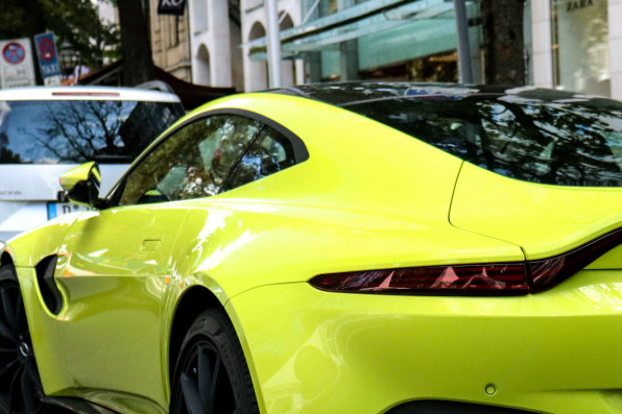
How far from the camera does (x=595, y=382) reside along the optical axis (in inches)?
121

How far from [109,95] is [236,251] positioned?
19.9 ft

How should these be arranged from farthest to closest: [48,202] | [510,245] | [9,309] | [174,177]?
[48,202] > [9,309] > [174,177] > [510,245]

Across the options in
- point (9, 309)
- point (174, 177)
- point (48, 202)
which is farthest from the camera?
point (48, 202)

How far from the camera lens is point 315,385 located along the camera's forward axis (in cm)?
326

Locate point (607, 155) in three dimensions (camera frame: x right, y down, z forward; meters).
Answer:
(0.80, -0.14, 3.80)

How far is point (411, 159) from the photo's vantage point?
370 cm

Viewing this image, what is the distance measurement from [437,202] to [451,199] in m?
0.03

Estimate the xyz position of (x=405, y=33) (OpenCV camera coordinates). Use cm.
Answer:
(179, -327, 2712)

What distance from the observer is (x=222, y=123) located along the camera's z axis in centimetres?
472

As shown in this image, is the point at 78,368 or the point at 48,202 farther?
the point at 48,202

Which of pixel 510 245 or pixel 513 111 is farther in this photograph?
pixel 513 111

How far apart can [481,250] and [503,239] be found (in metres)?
0.08

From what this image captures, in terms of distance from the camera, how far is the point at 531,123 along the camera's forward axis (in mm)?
4000

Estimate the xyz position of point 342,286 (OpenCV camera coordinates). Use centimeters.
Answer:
(7, 18, 329)

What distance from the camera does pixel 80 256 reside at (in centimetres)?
531

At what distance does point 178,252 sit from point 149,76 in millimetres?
19428

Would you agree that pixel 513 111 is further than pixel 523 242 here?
Yes

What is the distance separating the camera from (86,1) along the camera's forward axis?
36.4 metres

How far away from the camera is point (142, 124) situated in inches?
379

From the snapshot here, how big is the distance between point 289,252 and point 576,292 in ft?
2.58

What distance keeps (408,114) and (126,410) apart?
1533 mm

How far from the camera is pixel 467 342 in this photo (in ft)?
10.1
